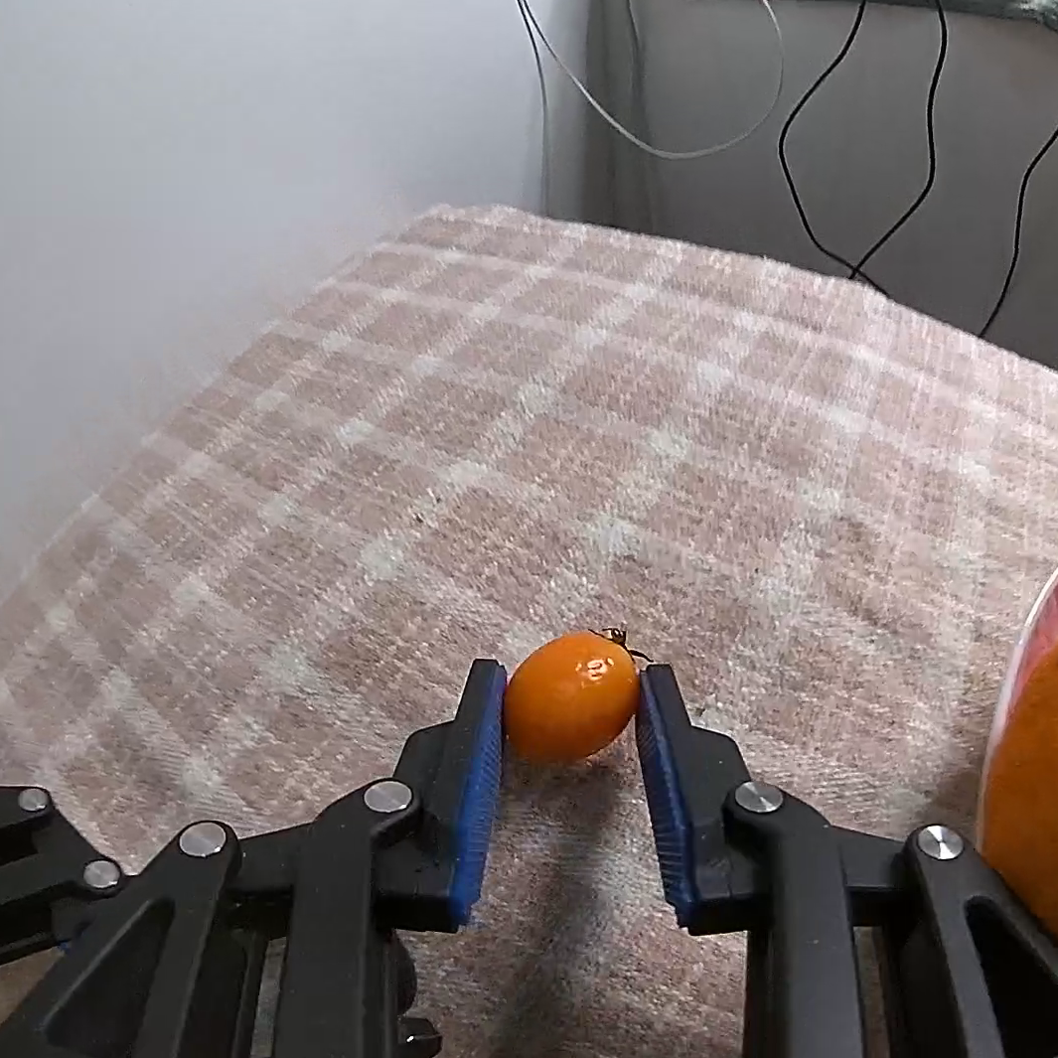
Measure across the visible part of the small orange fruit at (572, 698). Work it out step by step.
Actual size ≈ 2.4 cm
Opposite edges: (532, 651), (611, 743)
Size in the image = √((611 − 532)² + (743 − 651)²) = 121 px
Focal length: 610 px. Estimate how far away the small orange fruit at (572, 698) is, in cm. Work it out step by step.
Distance = focal length × actual size ÷ size in the image = 610 × 2.4 ÷ 121 = 12.1 cm
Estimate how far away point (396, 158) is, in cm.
30.9
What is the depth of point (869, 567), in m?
0.150
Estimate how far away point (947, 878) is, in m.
0.057
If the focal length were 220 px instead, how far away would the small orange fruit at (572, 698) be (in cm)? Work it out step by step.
Distance = focal length × actual size ÷ size in the image = 220 × 2.4 ÷ 121 = 4.4 cm
